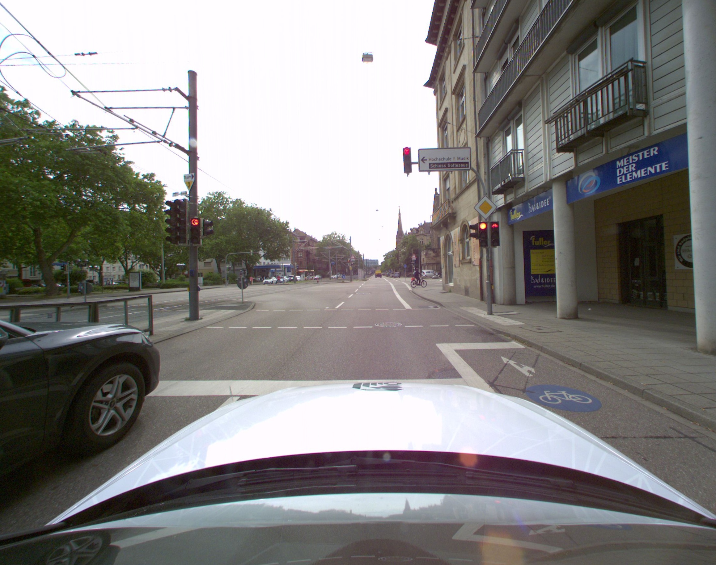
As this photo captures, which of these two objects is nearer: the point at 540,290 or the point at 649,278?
the point at 649,278

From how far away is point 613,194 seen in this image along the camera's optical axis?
1055 cm

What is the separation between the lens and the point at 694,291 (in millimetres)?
4598

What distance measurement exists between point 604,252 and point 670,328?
6.14 meters

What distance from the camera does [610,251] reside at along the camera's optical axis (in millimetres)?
10882

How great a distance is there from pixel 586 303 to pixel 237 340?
1208cm

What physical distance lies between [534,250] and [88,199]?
122 ft

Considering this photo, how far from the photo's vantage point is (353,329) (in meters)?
7.92

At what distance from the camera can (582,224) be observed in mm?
11582

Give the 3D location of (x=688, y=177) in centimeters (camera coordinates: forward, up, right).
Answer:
(455, 169, 539)

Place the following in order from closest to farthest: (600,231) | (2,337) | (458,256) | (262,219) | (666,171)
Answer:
1. (2,337)
2. (666,171)
3. (600,231)
4. (458,256)
5. (262,219)

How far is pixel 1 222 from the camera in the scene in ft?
99.7

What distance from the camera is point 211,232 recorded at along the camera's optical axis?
9.94 m

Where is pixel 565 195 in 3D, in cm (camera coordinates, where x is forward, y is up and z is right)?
(798, 238, 579)

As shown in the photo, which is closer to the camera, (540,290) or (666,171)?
(666,171)

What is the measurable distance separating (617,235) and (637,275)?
5.46ft

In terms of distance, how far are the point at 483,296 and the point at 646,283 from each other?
550 centimetres

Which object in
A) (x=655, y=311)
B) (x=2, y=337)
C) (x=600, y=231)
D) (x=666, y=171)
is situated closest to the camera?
(x=2, y=337)

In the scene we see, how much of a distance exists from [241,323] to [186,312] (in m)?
4.20

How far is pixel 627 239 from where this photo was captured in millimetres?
10497

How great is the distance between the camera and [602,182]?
667cm

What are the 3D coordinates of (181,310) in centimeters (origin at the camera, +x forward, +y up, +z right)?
(1322, -115, -750)

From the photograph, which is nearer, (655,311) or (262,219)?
(655,311)
